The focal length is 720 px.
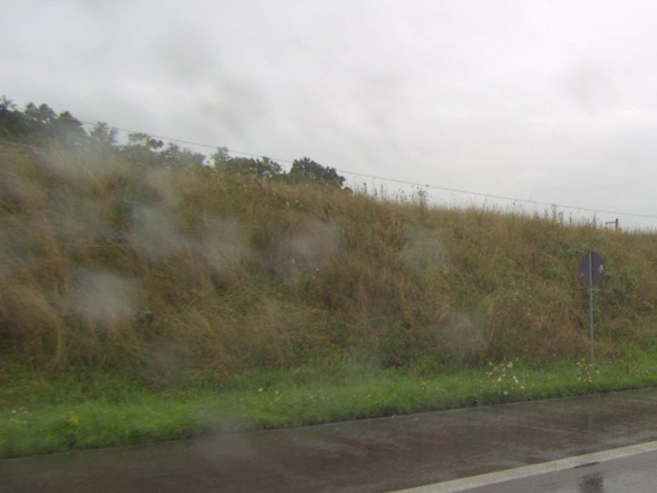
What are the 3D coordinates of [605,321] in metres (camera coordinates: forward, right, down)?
(18.93, 7.67, 1.94)

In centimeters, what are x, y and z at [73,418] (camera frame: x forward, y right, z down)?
(826, -270, 180)

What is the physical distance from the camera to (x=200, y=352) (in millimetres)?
12438

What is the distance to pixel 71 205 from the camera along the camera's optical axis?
14080 millimetres

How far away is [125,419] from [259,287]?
6365 mm

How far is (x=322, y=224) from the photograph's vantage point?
17.0 m

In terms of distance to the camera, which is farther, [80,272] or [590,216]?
[590,216]

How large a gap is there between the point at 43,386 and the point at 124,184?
6.89 metres

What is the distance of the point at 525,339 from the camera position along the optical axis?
1562cm

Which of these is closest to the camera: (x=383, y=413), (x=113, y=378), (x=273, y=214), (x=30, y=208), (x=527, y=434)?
(x=383, y=413)

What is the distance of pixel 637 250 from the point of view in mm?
23867

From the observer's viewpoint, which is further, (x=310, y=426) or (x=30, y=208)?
(x=30, y=208)

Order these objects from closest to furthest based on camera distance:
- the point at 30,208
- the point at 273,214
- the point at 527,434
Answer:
1. the point at 30,208
2. the point at 273,214
3. the point at 527,434

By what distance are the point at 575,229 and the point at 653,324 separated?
180 inches

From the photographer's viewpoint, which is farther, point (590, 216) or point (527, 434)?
point (590, 216)

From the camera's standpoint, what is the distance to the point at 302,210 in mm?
18005

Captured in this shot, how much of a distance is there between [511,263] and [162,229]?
9.45 metres

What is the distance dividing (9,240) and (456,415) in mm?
7973

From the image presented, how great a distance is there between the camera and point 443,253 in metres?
18.9

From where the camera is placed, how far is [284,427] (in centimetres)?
903

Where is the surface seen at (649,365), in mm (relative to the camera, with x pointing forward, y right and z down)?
(14298, 6797, 2417)

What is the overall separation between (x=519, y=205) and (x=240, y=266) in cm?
1176

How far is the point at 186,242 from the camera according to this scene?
14915 millimetres
